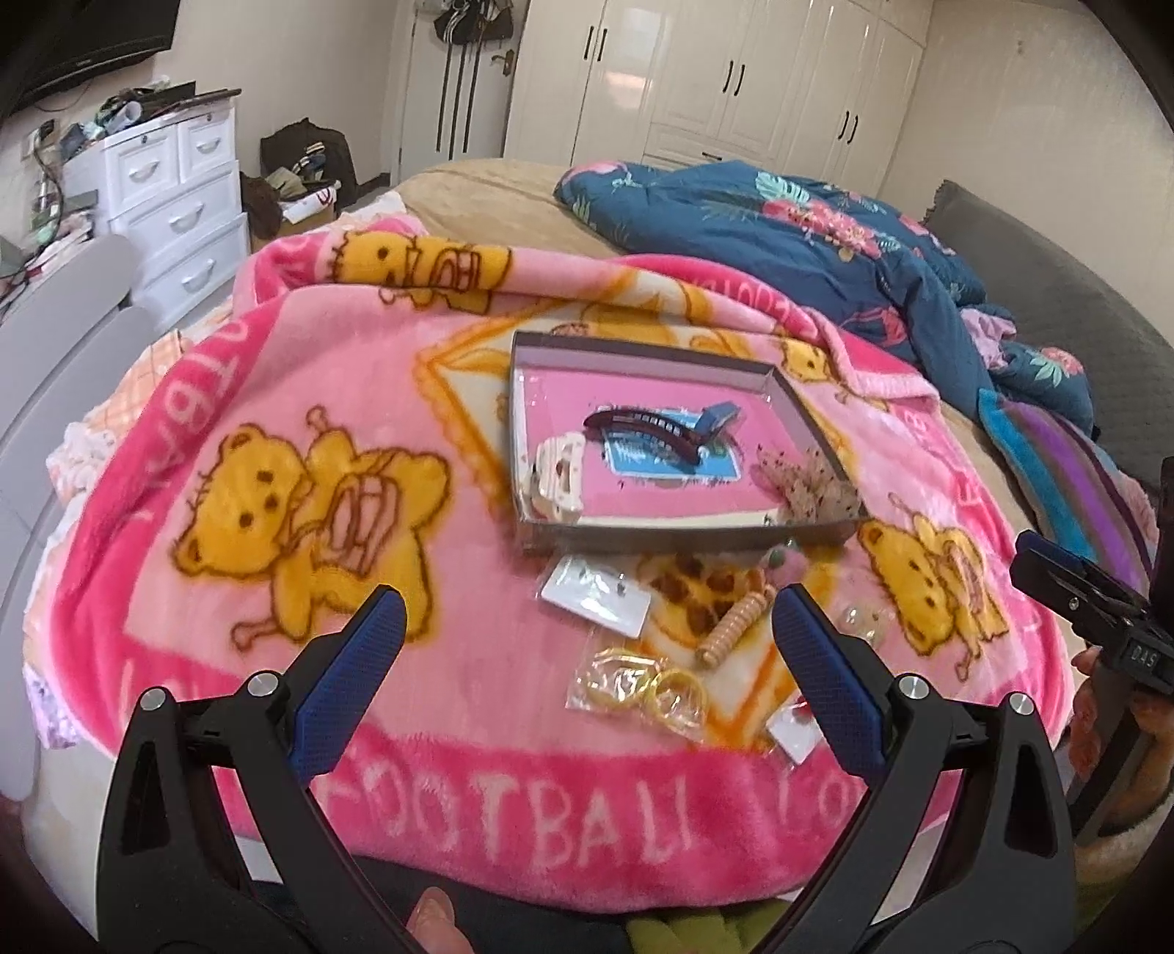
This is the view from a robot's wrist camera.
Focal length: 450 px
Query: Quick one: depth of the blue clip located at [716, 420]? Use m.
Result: The blue clip located at [716, 420] sits about 0.396 m away.
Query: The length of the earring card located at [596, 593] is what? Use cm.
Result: I make the earring card located at [596, 593] about 6.6 cm.
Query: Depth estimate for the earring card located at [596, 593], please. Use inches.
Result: 10.9 in or so.
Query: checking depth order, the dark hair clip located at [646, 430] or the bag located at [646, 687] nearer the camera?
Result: The bag, by the look of it.
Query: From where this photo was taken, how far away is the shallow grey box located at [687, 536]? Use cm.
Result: I'd say 30.3 cm.
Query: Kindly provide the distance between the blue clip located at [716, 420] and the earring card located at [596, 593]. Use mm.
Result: Approximately 204 mm.
